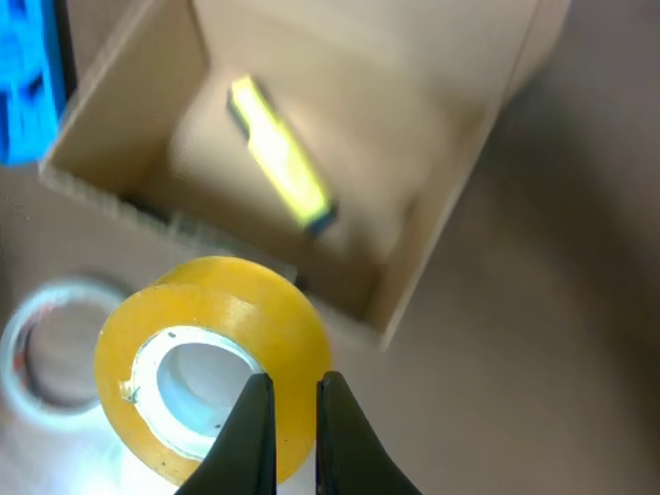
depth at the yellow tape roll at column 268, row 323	9.8 cm.
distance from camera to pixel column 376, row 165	32.3 cm.
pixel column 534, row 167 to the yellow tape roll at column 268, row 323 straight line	29.7 cm.
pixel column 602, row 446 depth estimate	30.5 cm.
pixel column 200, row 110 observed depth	32.2 cm.
